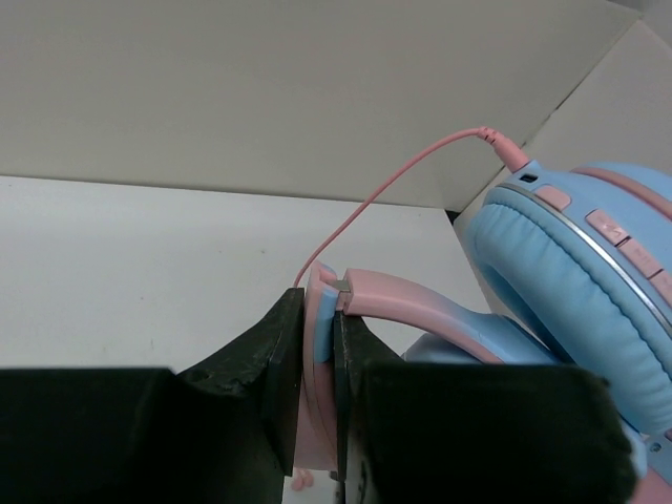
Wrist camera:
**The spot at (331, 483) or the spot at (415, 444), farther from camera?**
spot at (331, 483)

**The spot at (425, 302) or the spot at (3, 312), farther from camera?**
spot at (3, 312)

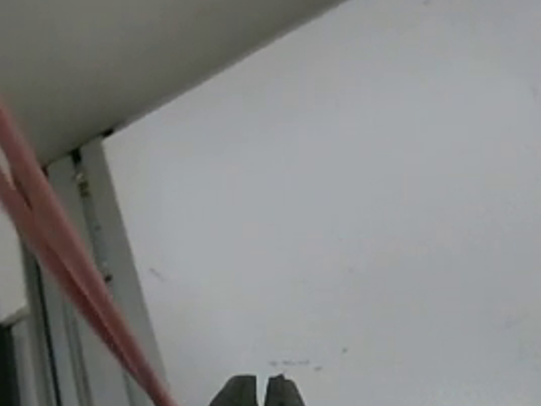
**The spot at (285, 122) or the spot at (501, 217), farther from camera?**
spot at (285, 122)

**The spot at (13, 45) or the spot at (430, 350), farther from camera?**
spot at (13, 45)

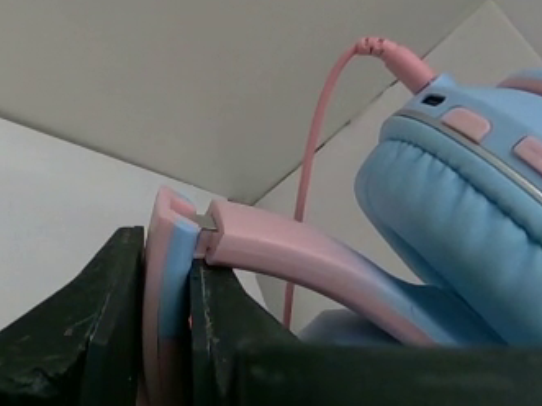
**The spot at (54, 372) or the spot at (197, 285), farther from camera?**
spot at (197, 285)

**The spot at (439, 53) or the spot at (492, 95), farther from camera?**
spot at (439, 53)

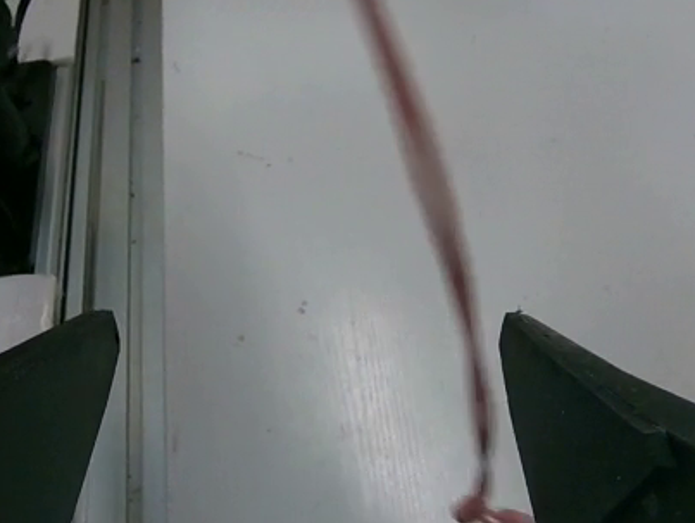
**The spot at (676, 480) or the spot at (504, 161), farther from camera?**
spot at (504, 161)

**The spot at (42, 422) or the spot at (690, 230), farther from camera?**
spot at (690, 230)

